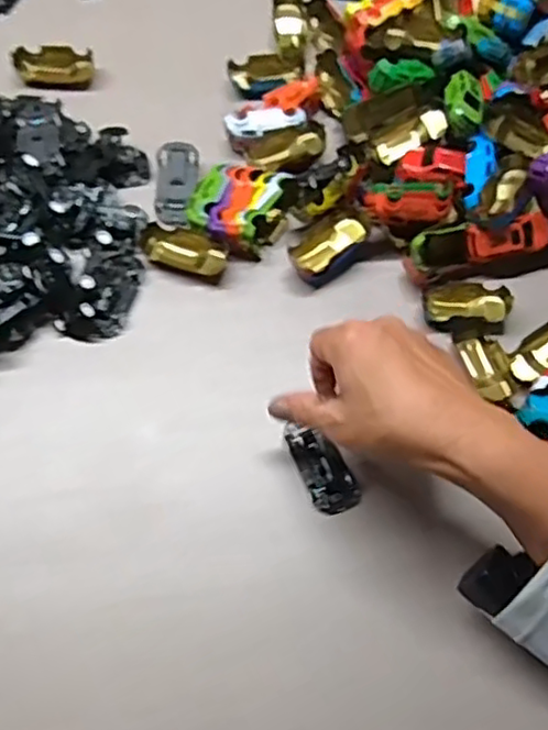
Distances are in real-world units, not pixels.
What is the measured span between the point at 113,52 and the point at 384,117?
0.240 meters

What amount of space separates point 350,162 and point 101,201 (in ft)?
0.618

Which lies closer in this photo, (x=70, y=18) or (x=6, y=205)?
(x=6, y=205)

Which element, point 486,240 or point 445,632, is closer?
point 445,632

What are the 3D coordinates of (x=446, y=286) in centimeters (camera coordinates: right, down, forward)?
(12.6, -5.5, 51.0)

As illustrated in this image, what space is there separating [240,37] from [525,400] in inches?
15.68

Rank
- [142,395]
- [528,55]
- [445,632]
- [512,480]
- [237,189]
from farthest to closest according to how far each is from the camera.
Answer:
[528,55]
[237,189]
[142,395]
[445,632]
[512,480]

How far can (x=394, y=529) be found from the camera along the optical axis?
42.7 centimetres

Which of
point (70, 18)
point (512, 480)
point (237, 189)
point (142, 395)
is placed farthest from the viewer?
point (70, 18)

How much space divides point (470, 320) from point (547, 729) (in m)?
0.273

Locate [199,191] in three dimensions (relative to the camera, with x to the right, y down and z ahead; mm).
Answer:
(-52, -122, 534)

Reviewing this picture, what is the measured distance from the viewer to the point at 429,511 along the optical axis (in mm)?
431

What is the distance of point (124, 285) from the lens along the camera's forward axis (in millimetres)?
521

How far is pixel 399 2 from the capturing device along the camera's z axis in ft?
2.066

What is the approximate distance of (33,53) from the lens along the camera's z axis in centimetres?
62.9

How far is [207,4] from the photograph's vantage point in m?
0.670

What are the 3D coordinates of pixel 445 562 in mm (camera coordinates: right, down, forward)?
(106, 123, 411)

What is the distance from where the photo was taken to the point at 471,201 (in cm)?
52.3

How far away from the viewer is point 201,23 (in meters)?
0.658

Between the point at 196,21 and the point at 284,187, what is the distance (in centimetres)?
20.6

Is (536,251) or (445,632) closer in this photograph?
(445,632)

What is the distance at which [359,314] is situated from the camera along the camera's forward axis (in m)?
0.510

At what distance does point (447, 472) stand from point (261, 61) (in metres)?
0.434
